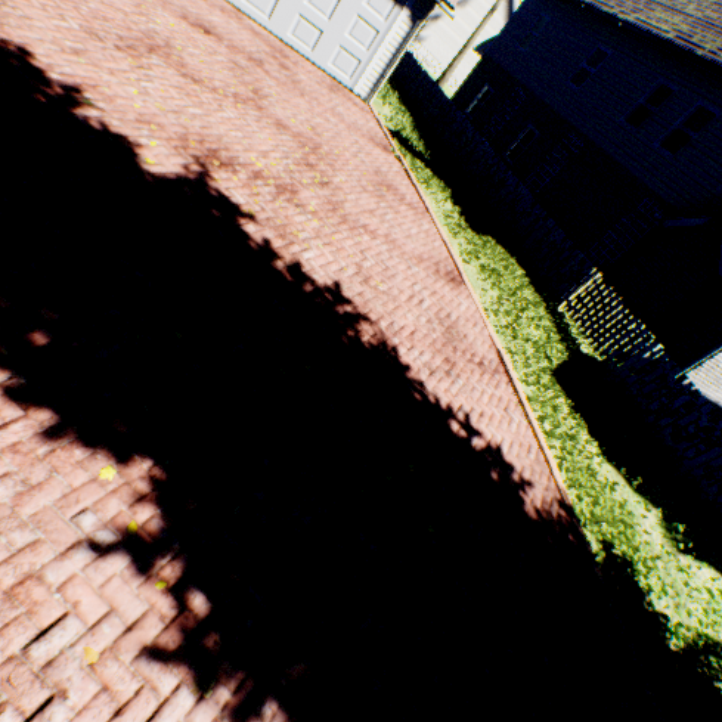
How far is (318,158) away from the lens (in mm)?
9697

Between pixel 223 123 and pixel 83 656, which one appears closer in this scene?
pixel 83 656

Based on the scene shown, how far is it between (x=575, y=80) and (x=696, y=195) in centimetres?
1077

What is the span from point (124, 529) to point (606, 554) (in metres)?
7.33

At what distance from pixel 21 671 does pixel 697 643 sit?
9.03 m

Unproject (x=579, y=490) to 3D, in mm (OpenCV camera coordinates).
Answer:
(3687, 2198, 8178)

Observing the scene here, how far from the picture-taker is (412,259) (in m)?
9.52

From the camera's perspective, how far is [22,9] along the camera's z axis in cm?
631

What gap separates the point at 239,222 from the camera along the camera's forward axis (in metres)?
6.46

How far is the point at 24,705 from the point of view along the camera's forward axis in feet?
8.53

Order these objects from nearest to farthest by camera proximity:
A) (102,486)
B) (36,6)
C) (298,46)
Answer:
(102,486) < (36,6) < (298,46)

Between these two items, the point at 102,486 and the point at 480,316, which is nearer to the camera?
the point at 102,486

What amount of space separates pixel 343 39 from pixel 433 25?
131 ft

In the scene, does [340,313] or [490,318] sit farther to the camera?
[490,318]

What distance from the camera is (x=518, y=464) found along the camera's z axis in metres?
7.42

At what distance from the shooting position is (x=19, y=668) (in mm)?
2669

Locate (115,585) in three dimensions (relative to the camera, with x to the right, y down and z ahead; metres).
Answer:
(-1.70, 1.55, 3.19)

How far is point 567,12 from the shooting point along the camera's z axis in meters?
21.1

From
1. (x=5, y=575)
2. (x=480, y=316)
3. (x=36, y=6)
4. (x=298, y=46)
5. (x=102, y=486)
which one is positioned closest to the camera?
(x=5, y=575)

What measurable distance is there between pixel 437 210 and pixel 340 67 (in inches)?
244

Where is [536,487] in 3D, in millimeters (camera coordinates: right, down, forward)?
(2674, 1940, 7356)

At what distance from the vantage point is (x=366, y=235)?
8.83 meters

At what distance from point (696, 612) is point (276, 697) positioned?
307 inches
